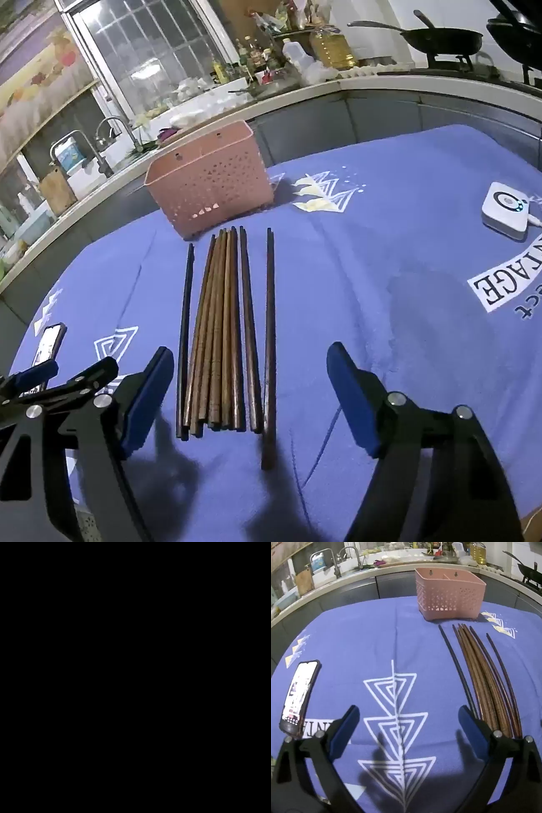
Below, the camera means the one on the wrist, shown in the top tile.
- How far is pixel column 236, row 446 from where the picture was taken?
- Somewhere near 14.2 cm.
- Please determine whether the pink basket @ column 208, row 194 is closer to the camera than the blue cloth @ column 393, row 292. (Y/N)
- N
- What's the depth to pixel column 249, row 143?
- The camera is 29.5 cm from pixel column 249, row 143.
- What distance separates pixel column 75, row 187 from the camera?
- I'd say 106.5 cm.
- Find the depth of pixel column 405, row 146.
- Maybe 37.5 cm.
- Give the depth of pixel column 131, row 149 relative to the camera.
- About 108.1 cm.
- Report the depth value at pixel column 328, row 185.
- 34.4 cm, roughly.
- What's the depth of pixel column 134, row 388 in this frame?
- Close to 7.6 cm.
